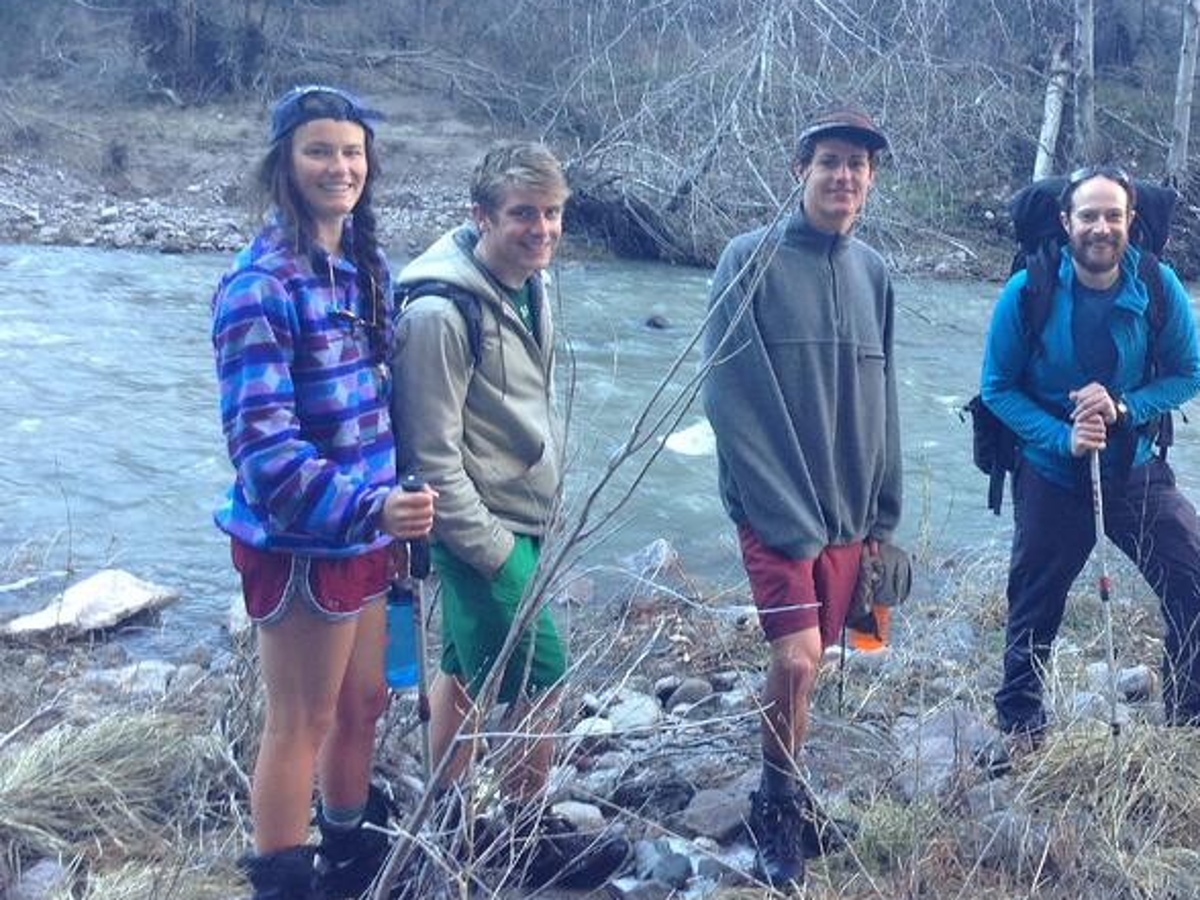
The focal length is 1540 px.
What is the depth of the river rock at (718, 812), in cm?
382.4
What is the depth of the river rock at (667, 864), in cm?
355.9
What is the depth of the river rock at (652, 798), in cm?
404.7
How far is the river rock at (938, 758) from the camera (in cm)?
412.5
